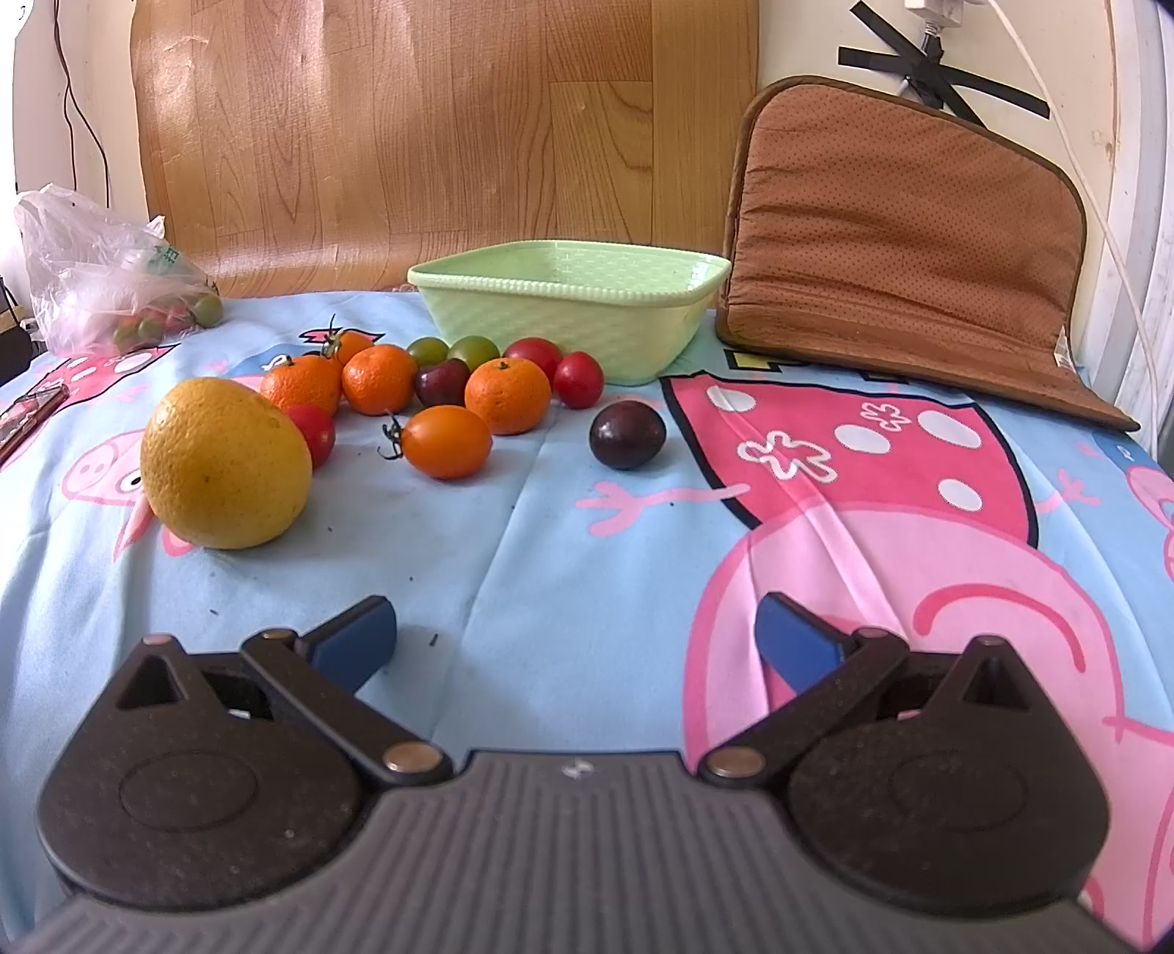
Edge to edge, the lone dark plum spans 3 cm.
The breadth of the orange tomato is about 4 cm.
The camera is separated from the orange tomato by 20 cm.
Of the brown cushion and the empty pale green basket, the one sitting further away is the brown cushion.
